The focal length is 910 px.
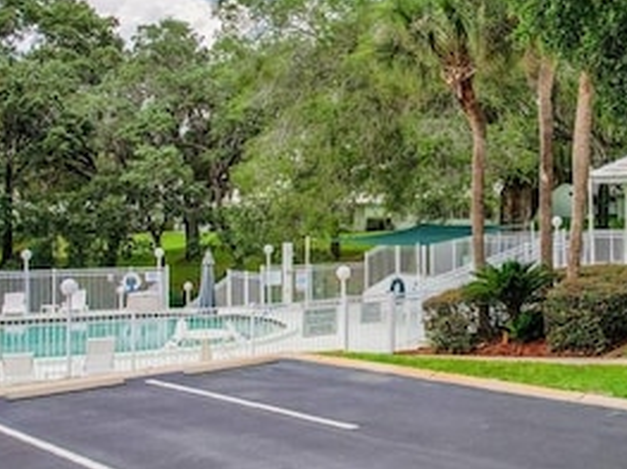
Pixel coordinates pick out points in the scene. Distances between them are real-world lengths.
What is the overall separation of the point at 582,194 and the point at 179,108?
2497 centimetres

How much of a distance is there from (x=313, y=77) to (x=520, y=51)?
44.3 ft

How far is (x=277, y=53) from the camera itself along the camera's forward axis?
106 feet

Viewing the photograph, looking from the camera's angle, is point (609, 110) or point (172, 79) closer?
point (609, 110)

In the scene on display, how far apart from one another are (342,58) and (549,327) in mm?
16745

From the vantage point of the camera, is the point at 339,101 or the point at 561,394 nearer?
the point at 561,394

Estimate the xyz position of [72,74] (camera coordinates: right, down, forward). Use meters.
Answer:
(-9.96, -6.81, 40.45)

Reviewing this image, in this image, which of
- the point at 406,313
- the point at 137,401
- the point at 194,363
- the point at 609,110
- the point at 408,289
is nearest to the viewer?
the point at 609,110

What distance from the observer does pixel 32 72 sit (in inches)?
1519

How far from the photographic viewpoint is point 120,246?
39.9 m

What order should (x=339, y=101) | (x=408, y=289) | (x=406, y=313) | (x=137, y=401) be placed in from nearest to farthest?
1. (x=137, y=401)
2. (x=406, y=313)
3. (x=408, y=289)
4. (x=339, y=101)

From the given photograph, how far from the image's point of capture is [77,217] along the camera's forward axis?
37.6 metres

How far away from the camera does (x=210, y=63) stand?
131 ft

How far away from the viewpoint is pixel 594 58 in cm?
1029

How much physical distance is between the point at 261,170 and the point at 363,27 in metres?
6.02

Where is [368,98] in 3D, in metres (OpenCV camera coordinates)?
(1.86, -4.58, 30.63)

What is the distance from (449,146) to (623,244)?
689 cm

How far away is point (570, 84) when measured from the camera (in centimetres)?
2812

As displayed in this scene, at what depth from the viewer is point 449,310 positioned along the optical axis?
18.3 m

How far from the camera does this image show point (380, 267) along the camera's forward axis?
27952 millimetres

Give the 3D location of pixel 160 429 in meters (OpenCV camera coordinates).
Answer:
(-1.76, 2.32, 11.54)

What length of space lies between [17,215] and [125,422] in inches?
1147

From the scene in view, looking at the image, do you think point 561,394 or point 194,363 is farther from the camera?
point 194,363
